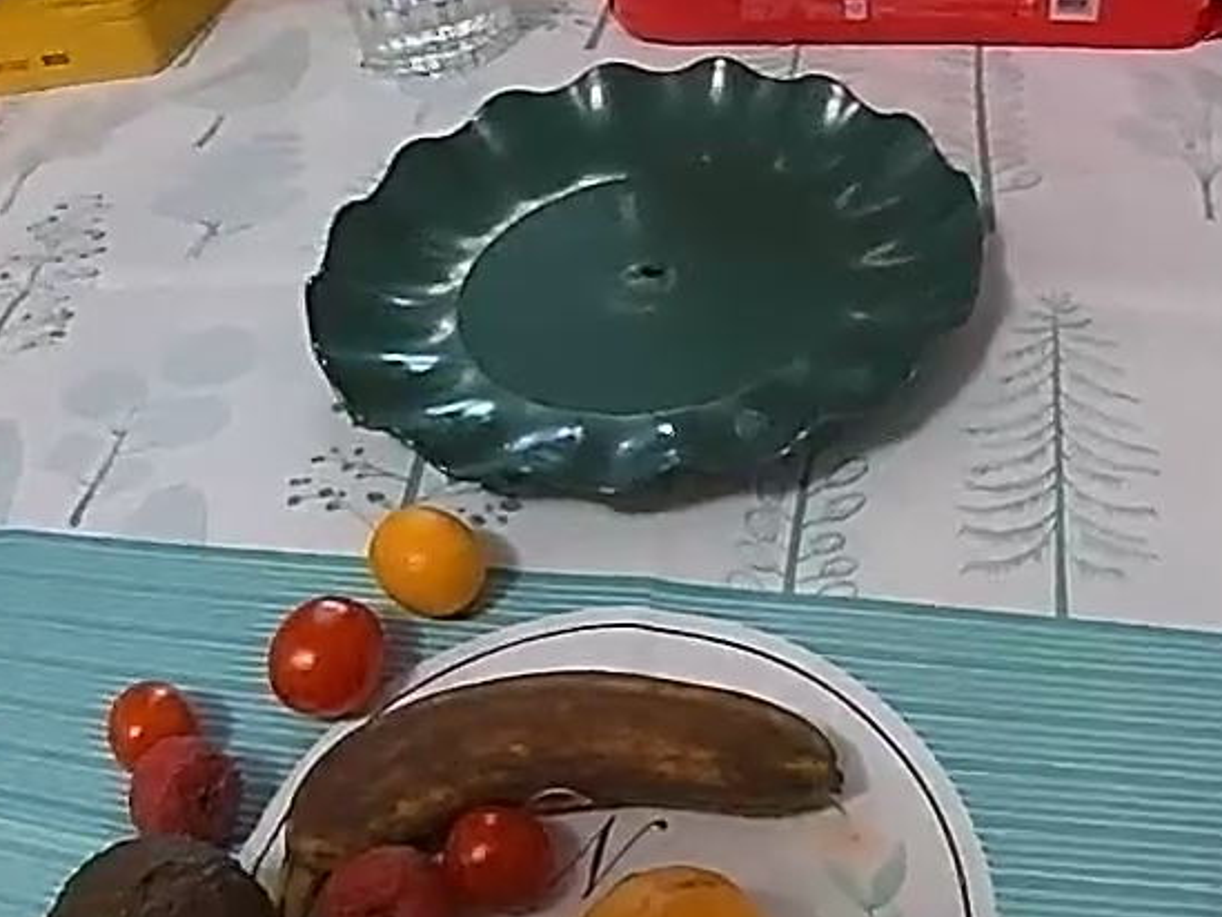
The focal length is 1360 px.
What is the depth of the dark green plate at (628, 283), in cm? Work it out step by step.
True span ≈ 24.2 cm
Edges: (309, 329), (982, 221)
Span in pixels = √((982 − 309)² + (329 − 221)²) = 682 px
Depth = focal length × true span / span in pixels = 1360 × 24.2 / 682 = 48.3 cm
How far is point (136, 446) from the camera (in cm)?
46.3
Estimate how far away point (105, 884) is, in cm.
29.8
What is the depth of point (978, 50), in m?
0.58
